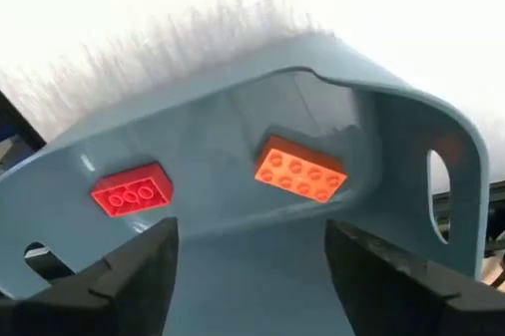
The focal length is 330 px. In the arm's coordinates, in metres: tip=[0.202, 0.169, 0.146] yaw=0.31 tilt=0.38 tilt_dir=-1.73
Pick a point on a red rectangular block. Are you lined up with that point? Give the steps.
Red rectangular block: at (133, 191)
Where the gripper would land: (277, 65)
Offset right in the picture ~ -0.110 m
Offset up in the picture ~ -0.105 m
Picture right, in the arm's axes = (cos(yaw), sin(yaw)) = (cos(0.31), sin(0.31)) = (0.952, 0.305)
Picture up, in the arm's axes = (-sin(yaw), cos(yaw)) = (-0.305, 0.952)
Move = offset right * picture right + offset up * picture up = -0.110 * (0.952, 0.305) + (-0.105) * (-0.305, 0.952) = (-0.073, -0.134) m
Target = tip + move = (0.202, 0.169) + (-0.073, -0.134) = (0.129, 0.035) m
Length of the move = sqrt((-0.073)**2 + (-0.134)**2) = 0.153 m
Lined up (within 0.02 m)? 0.153 >= 0.02, so no
